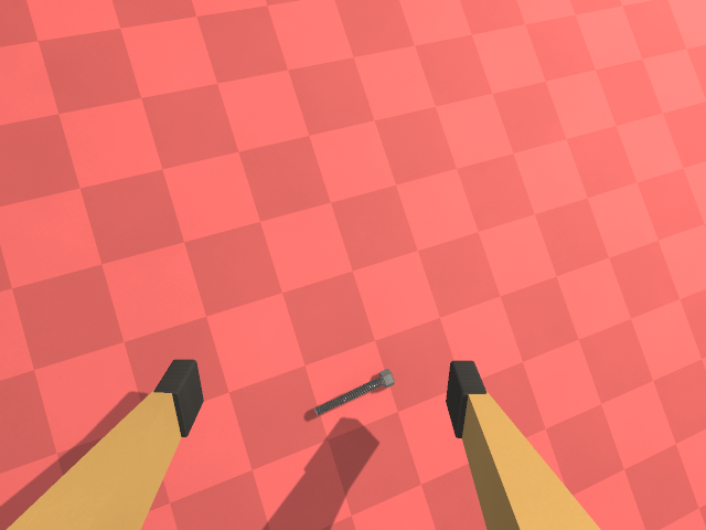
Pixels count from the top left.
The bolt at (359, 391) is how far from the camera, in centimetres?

Approx. 17.1 centimetres

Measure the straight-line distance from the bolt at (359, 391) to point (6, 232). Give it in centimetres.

Approx. 14.5 centimetres

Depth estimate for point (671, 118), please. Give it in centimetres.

Approx. 22.4 centimetres

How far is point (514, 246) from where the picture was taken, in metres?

Approx. 0.197 metres

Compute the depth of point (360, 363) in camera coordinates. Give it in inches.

Approx. 7.0 inches

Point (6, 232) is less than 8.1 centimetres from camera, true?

No

